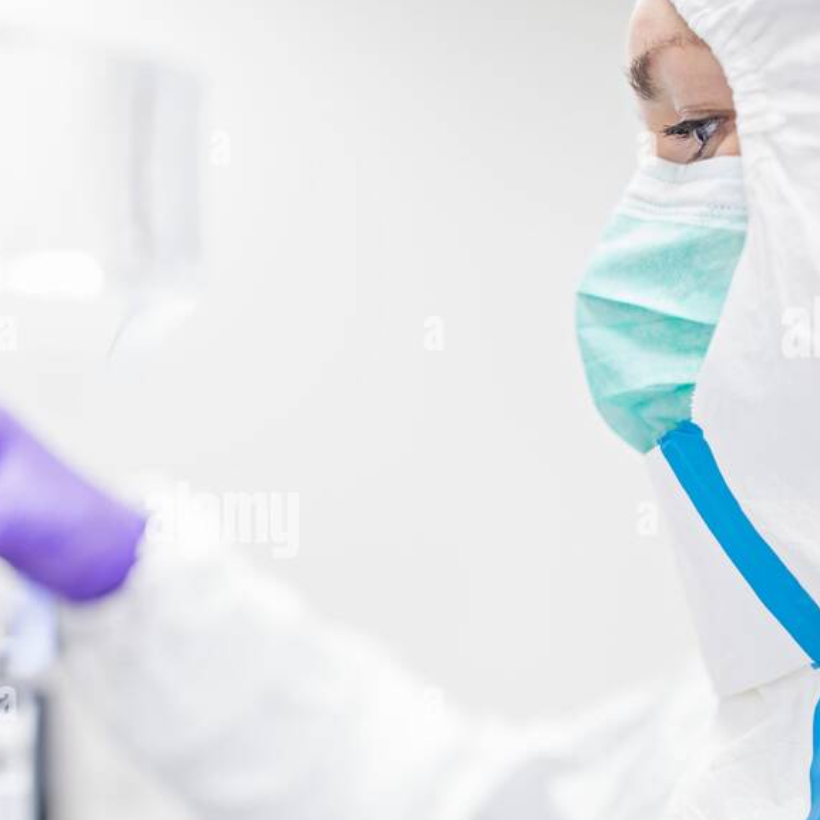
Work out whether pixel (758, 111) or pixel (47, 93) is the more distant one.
pixel (47, 93)

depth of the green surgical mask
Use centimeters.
77.7

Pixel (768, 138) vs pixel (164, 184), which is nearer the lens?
pixel (768, 138)

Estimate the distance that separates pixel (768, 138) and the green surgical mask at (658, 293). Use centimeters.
8.3

